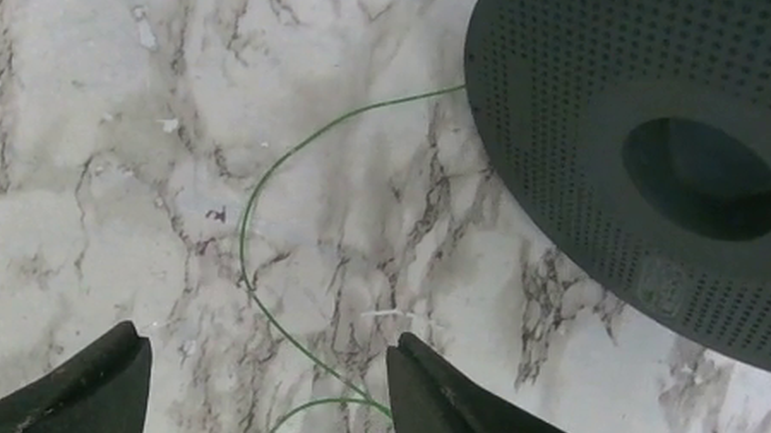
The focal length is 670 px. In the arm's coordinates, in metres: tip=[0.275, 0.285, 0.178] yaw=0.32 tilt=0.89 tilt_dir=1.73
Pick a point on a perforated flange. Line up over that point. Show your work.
Perforated flange: at (650, 53)
Going straight down, the gripper lands at: (211, 308)
Gap right in the picture ≈ 0.123 m
Gap up in the picture ≈ 0.082 m
Picture right, in the arm's axes = (cos(yaw), sin(yaw)) = (cos(0.32), sin(0.32)) = (0.949, 0.315)
Picture up, in the arm's axes = (-sin(yaw), cos(yaw)) = (-0.315, 0.949)
Move = gap right * picture right + gap up * picture up = 0.123 * (0.949, 0.315) + 0.082 * (-0.315, 0.949) = (0.091, 0.117) m
New position = tip + move = (0.275, 0.285) + (0.091, 0.117) = (0.366, 0.402) m
Distance to move = sqrt(0.091^2 + 0.117^2) = 0.148 m
Already lined up (within 0.02 m)? 0.148 >= 0.02, so no
